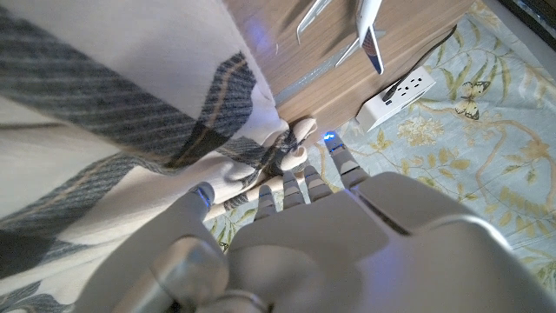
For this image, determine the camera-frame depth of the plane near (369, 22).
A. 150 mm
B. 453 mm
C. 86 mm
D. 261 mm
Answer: A
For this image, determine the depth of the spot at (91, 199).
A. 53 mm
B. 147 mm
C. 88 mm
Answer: B
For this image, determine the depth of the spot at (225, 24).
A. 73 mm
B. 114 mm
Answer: B
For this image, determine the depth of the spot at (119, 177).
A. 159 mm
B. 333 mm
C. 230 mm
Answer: A
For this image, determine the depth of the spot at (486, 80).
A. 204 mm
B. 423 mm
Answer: B
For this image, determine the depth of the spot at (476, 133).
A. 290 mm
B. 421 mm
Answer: B
